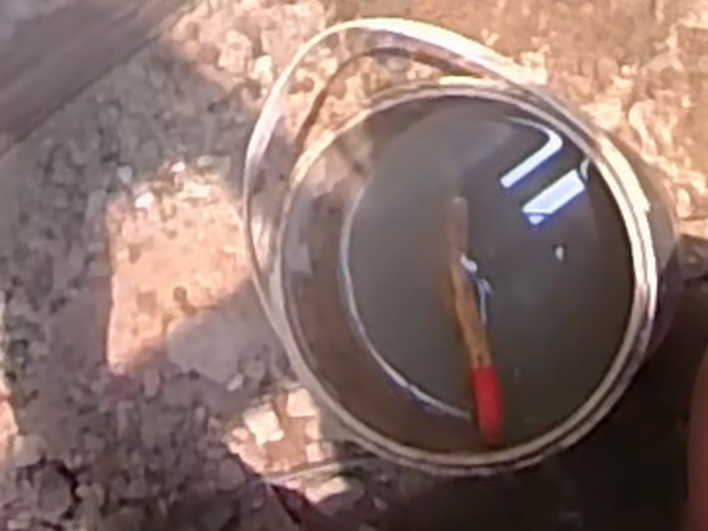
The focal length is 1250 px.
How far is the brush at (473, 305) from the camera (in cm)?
64.6
